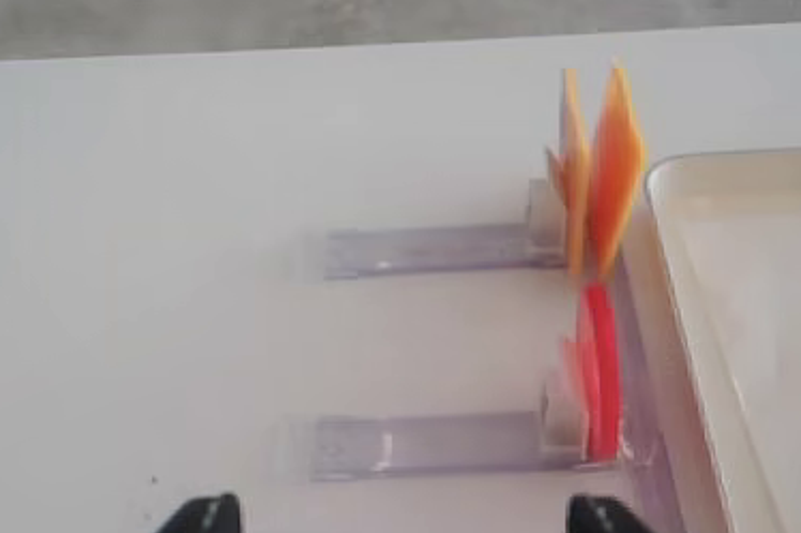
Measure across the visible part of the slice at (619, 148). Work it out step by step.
True span: about 10.5 cm
Edge pixels: (607, 277), (626, 77)
Span in the image = sqrt((626 - 607)^2 + (277 - 77)^2) = 201 px
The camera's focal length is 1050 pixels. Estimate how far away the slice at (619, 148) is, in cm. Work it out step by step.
Distance from the camera = focal length * true span / span in the image = 1050 * 10.5 / 201 = 54.9 cm
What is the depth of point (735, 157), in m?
0.602
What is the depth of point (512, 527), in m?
0.474
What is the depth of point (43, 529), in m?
0.488
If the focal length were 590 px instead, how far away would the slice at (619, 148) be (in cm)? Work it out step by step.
Distance from the camera = focal length * true span / span in the image = 590 * 10.5 / 201 = 30.8 cm
